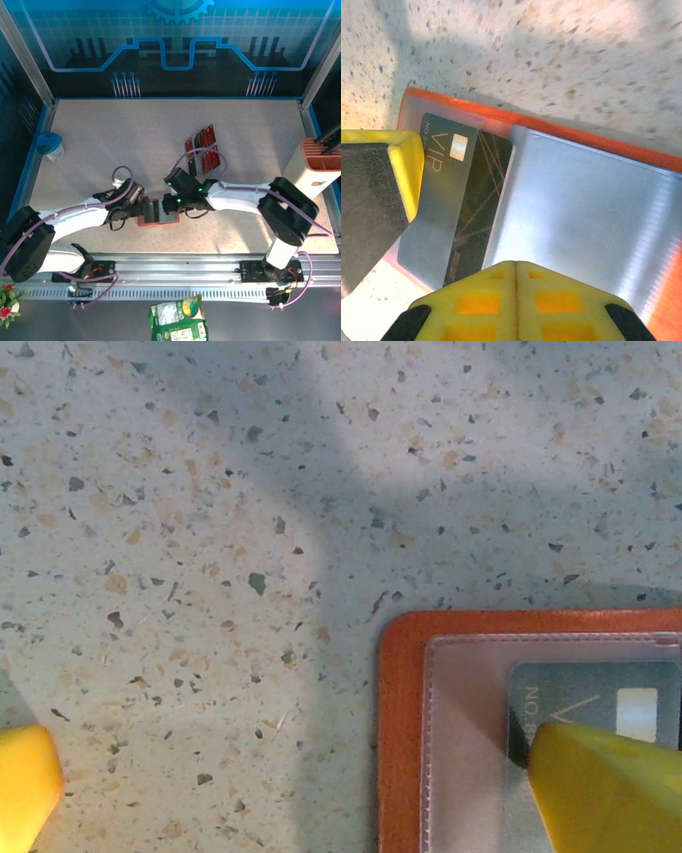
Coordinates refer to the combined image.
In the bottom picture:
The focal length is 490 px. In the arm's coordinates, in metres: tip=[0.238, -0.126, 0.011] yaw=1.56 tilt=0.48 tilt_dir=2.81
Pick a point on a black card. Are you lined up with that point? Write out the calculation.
Black card: pixel (595, 697)
Where the gripper would land: (282, 741)
Gap right in the image ≈ 0.066 m
Gap up in the image ≈ 0.007 m
Image right, in the arm's axes = (cos(yaw), sin(yaw)) = (cos(1.56), sin(1.56)) = (0.011, 1.000)
Image up, in the arm's axes = (-sin(yaw), cos(yaw)) = (-1.000, 0.011)
Move = gap right * image right + gap up * image up = 0.066 * (0.011, 1.000) + 0.007 * (-1.000, 0.011) = (-0.006, 0.066) m
Goal = tip + move = (0.238, -0.126) + (-0.006, 0.066) = (0.232, -0.060) m
Distance to move = sqrt((-0.006)^2 + 0.066^2) = 0.066 m
Lined up (within 0.02 m)? 0.066 >= 0.02, so no
